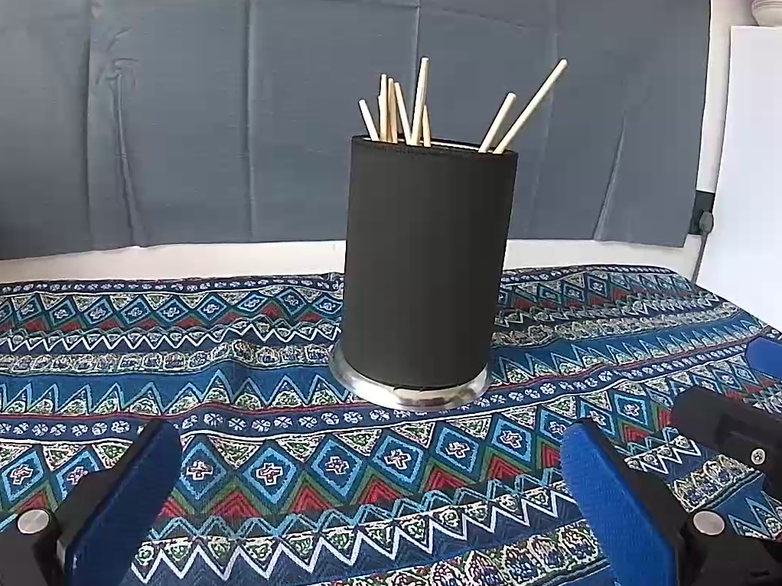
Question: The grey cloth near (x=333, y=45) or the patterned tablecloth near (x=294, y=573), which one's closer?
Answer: the patterned tablecloth

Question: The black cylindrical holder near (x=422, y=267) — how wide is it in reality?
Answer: 9.9 centimeters

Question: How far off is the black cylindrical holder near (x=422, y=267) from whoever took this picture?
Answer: 27.2 centimeters

